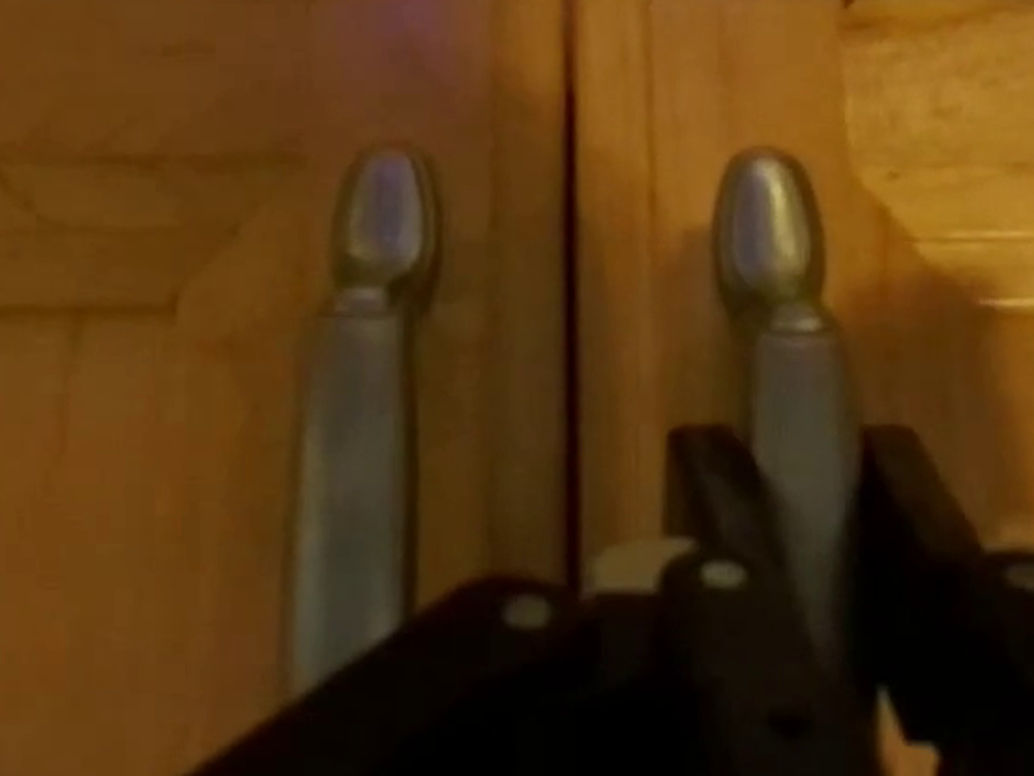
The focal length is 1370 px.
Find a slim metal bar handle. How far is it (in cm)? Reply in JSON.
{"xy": [765, 218], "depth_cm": 18.1}
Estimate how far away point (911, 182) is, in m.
0.200
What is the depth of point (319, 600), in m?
0.155
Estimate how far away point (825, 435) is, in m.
0.163
